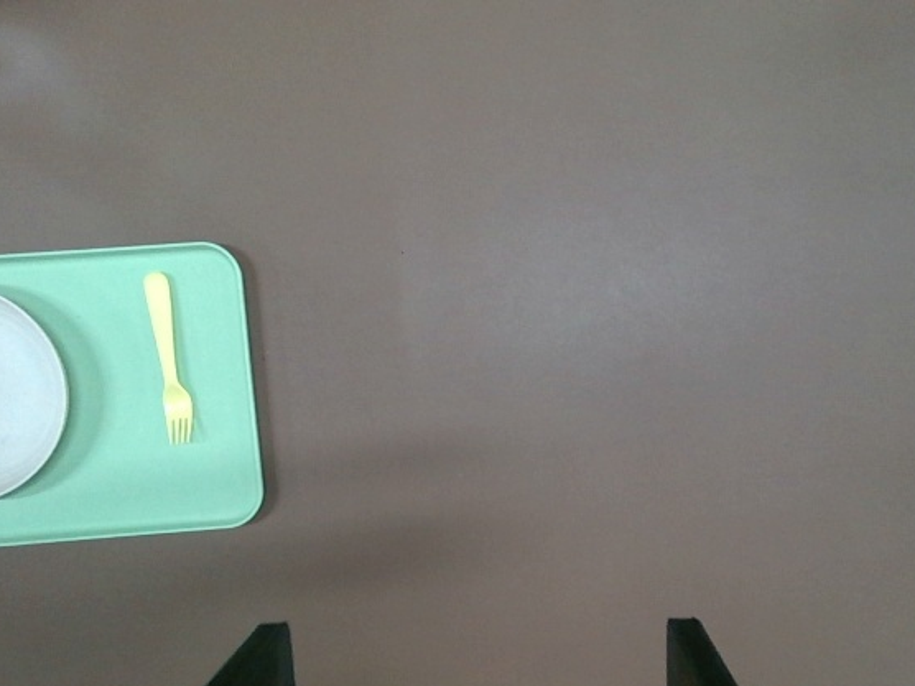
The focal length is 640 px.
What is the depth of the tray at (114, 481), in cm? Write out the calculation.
Actual size ≈ 26.6 cm
Opposite edges: (110, 248), (128, 534)
Size in pixels = √((128 − 110)² + (534 − 248)²) = 287 px
Distance = focal length × actual size ÷ size in pixels = 640 × 26.6 ÷ 287 = 59.3 cm
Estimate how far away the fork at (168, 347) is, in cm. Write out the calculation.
Actual size ≈ 15.8 cm
Opposite edges: (156, 272), (184, 442)
Size in pixels = √((184 − 156)² + (442 − 272)²) = 172 px
Distance = focal length × actual size ÷ size in pixels = 640 × 15.8 ÷ 172 = 58.8 cm
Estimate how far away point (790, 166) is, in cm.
59.6
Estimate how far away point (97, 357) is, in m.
0.583
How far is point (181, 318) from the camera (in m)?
0.583
